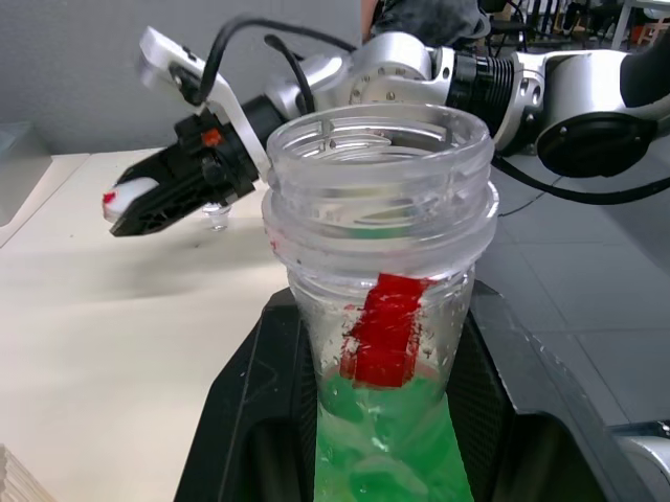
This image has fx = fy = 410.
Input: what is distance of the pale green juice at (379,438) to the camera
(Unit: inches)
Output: 3.0in
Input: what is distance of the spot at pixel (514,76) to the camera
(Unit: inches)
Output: 11.1in
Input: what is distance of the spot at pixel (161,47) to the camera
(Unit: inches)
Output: 9.2in
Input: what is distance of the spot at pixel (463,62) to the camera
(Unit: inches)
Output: 11.0in
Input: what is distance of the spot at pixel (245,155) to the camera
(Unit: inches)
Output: 10.8in
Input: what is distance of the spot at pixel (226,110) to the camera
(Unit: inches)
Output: 10.2in
